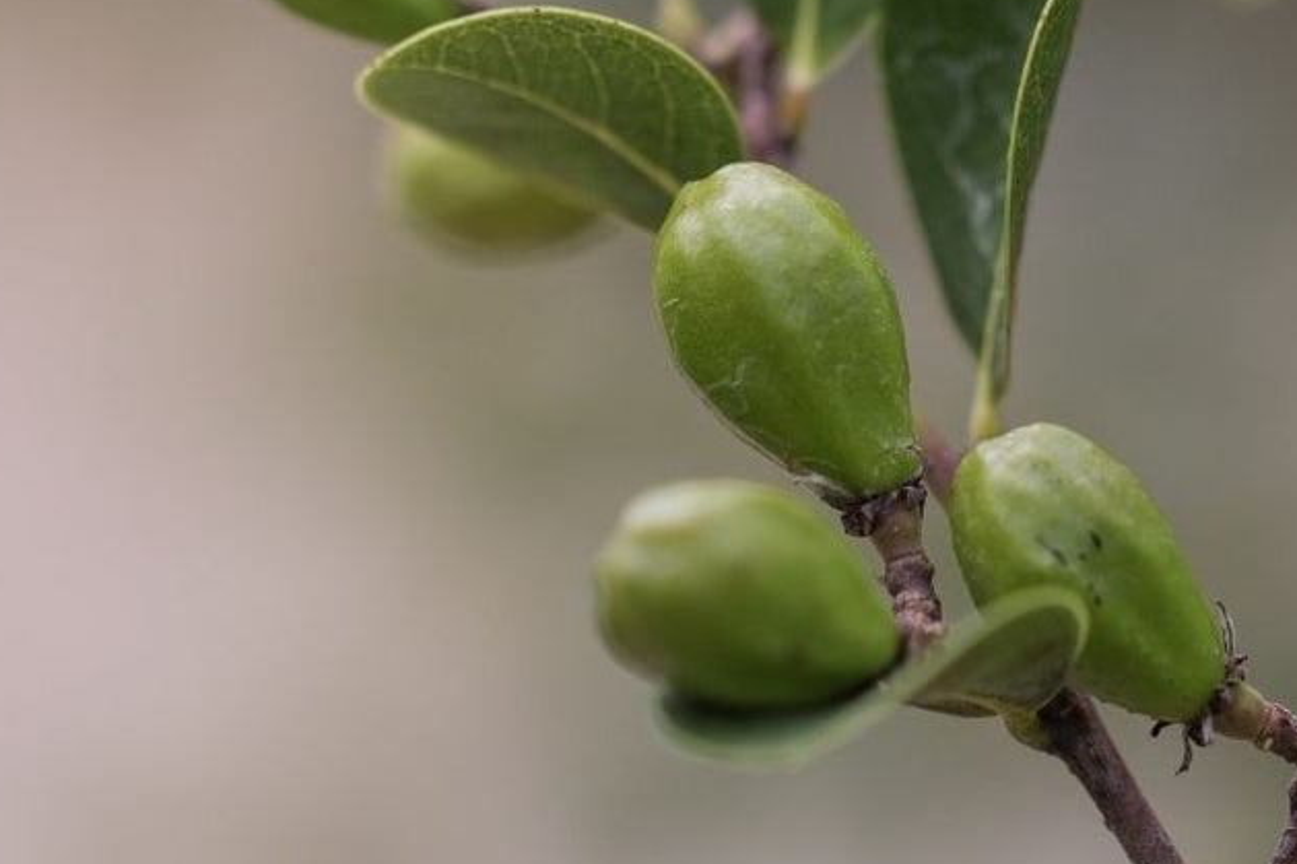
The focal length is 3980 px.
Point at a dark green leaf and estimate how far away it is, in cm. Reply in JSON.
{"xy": [992, 60], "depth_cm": 22.2}
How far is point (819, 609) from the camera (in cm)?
18.1
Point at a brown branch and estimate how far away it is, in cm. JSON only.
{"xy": [1122, 805], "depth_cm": 19.2}
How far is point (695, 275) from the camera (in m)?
0.192
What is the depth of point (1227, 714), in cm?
19.9
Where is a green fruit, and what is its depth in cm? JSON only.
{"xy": [788, 326], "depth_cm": 19.2}
